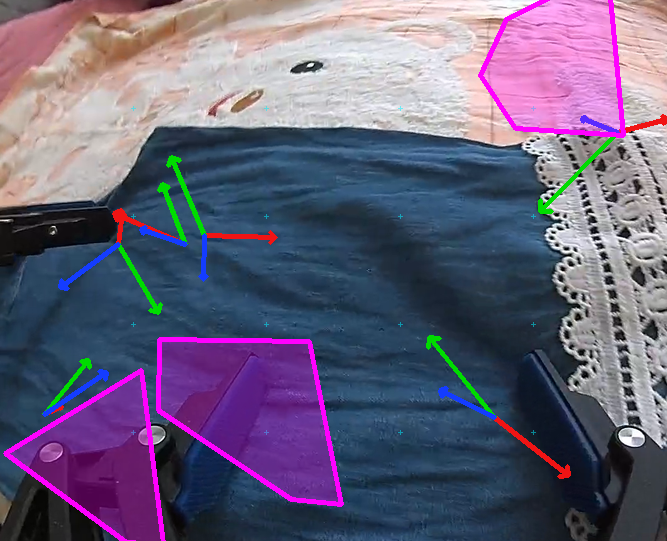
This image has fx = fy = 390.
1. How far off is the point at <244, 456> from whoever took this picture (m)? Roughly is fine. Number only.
0.10
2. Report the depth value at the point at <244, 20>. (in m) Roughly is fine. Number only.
0.46
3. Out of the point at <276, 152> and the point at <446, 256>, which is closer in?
point at <446, 256>
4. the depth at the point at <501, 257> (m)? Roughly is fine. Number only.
0.12
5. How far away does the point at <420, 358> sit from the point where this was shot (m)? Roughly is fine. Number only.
0.11
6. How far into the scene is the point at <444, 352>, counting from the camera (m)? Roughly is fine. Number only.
0.11
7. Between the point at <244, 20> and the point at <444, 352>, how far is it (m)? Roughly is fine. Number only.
0.54
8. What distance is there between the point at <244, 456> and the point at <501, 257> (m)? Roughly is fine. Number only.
0.11
